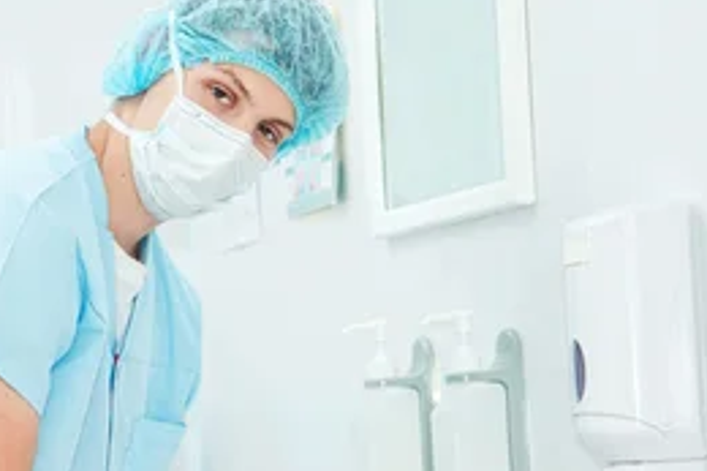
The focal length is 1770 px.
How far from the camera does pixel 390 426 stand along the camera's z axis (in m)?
1.79

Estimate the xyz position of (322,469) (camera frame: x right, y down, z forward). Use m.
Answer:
(-0.04, 0.28, 2.14)

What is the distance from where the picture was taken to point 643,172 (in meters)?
1.53

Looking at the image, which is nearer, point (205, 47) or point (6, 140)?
point (205, 47)

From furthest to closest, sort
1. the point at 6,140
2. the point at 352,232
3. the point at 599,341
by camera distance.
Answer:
1. the point at 6,140
2. the point at 352,232
3. the point at 599,341

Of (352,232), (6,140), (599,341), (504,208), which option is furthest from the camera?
(6,140)

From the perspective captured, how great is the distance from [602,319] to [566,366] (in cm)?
17

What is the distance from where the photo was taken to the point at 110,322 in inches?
60.8

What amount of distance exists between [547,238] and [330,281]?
51 centimetres

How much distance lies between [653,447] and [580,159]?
1.03ft

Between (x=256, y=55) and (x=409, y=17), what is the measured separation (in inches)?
14.2

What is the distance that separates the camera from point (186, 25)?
1608 millimetres

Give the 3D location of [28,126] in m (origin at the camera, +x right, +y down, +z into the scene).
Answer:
(-0.47, -0.16, 2.53)

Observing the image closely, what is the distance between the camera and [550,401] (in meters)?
1.66

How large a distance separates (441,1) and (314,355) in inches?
20.5

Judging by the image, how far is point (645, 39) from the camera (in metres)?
1.54

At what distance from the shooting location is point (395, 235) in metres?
1.95

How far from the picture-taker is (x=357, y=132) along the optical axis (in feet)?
6.82

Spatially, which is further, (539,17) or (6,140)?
(6,140)

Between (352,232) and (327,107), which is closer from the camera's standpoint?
(327,107)

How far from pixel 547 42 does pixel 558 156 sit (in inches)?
4.3

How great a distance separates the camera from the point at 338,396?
2.09 metres

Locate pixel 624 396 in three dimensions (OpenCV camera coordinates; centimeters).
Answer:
(22, 13, 143)
